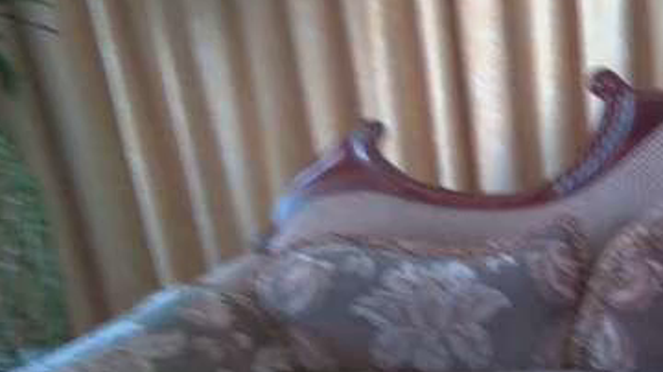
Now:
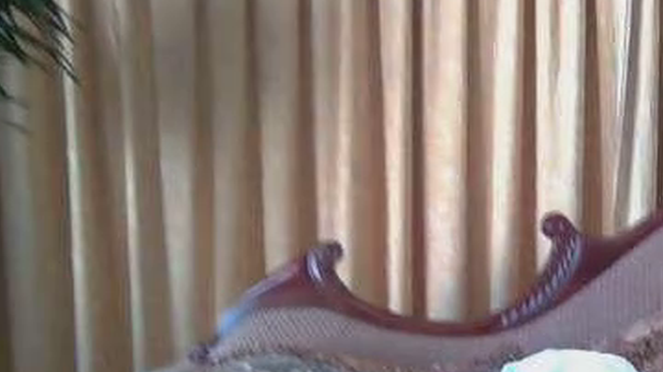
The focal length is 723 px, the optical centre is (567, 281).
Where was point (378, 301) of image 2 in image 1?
[429, 177]
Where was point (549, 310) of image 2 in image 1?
[604, 174]
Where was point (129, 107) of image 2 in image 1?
out of view
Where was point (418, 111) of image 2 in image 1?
out of view
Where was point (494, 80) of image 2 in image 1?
out of view
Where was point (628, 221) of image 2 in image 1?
out of view
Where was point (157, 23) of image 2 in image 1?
out of view
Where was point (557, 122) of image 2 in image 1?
out of view
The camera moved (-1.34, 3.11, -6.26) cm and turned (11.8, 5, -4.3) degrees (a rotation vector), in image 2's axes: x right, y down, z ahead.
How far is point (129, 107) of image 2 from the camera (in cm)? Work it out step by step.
In image 1: out of view, so can't triangulate
Depth: about 228.8 cm
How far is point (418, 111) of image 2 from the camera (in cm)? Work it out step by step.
In image 1: out of view, so can't triangulate
Depth: about 223.1 cm
